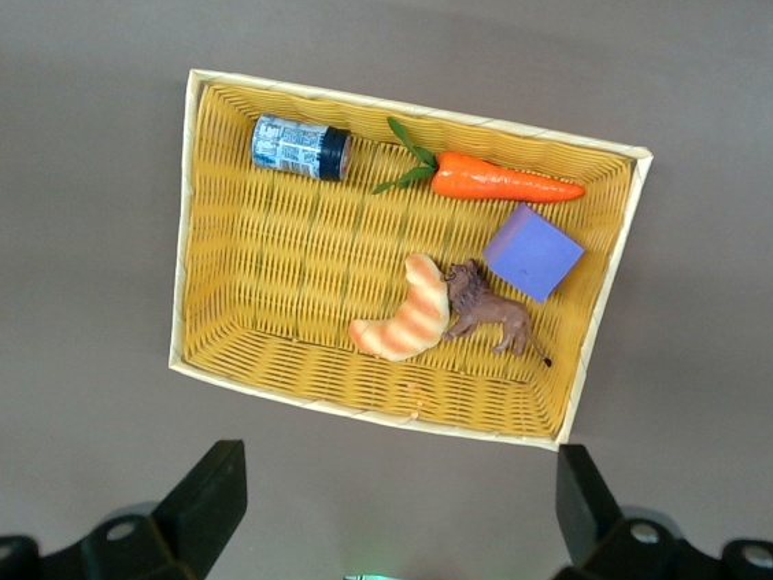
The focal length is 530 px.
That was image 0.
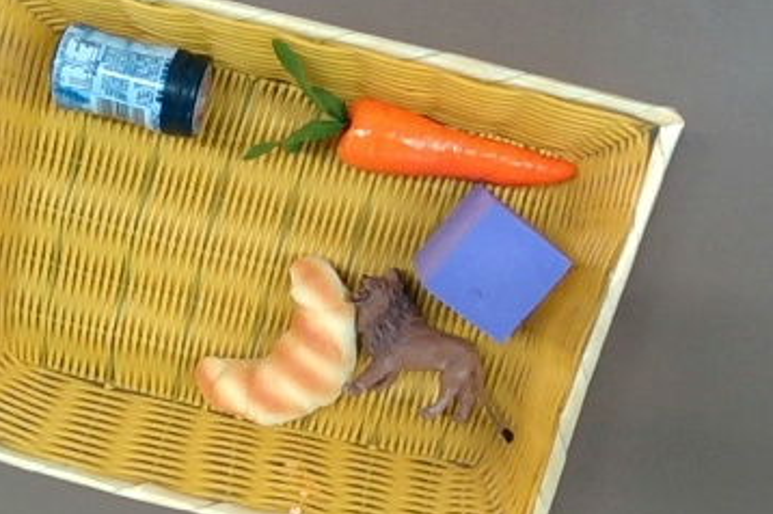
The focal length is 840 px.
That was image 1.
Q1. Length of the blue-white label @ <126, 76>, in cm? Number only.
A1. 8.2

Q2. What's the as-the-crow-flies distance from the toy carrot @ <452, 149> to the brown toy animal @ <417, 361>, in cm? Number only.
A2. 13.0

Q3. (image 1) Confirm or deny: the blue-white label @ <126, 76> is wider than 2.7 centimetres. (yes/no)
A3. yes

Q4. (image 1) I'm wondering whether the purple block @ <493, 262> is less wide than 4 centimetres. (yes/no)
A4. no

